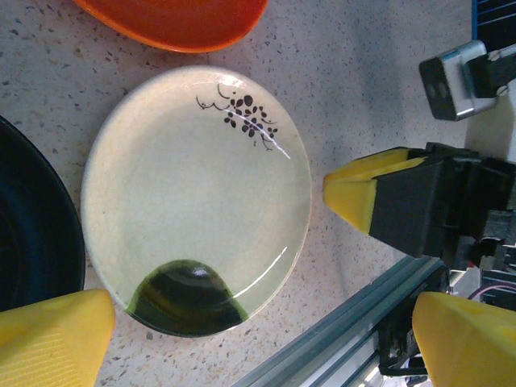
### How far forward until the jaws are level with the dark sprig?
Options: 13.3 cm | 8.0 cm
13.3 cm

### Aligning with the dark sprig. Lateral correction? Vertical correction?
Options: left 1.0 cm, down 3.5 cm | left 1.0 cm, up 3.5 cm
left 1.0 cm, up 3.5 cm

